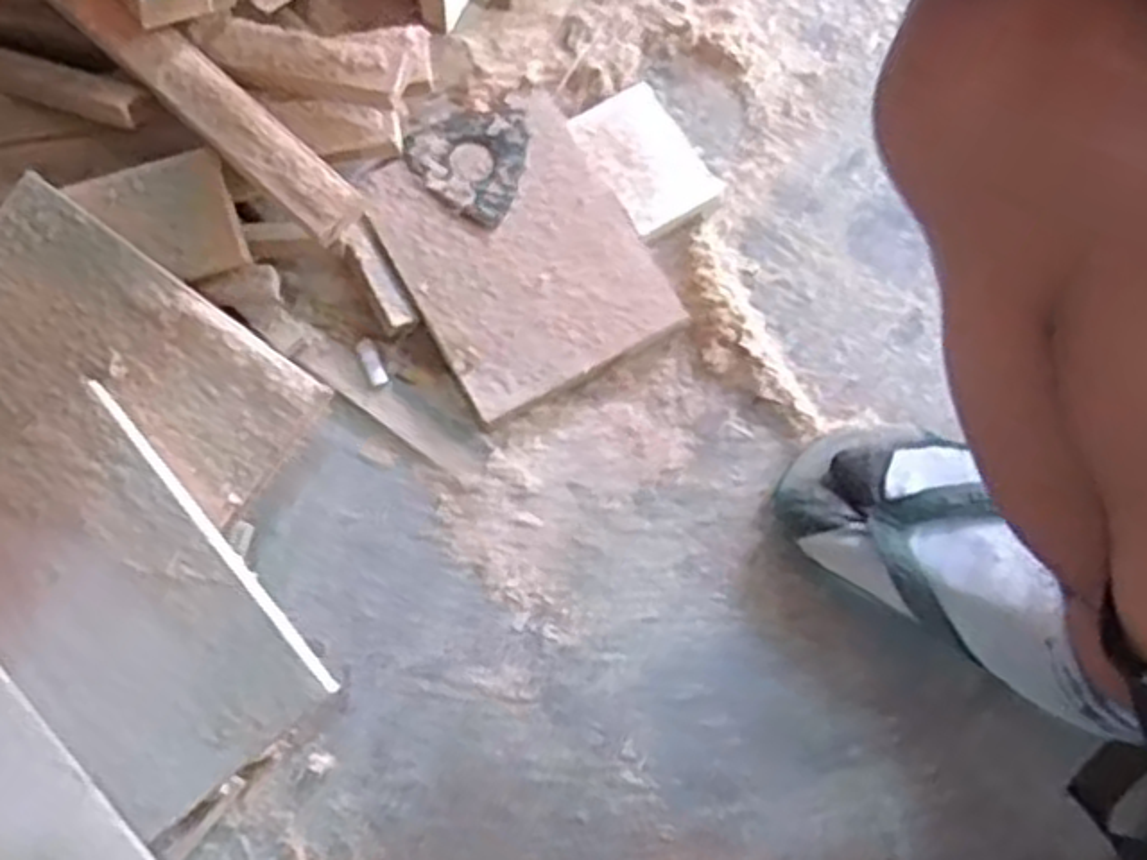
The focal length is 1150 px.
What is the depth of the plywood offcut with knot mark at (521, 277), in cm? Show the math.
Opposite edges: (396, 161), (530, 405)
Physical size ≈ 16.1 cm
Size in the image = √((530 − 396)² + (405 − 161)²) = 278 px
Depth = focal length × physical size / size in the image = 1150 × 16.1 / 278 = 66.6 cm
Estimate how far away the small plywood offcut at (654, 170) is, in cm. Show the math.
Opposite edges: (604, 100), (690, 221)
Physical size ≈ 8.9 cm
Size in the image = √((690 − 604)² + (221 − 100)²) = 148 px
Depth = focal length × physical size / size in the image = 1150 × 8.9 / 148 = 69.2 cm
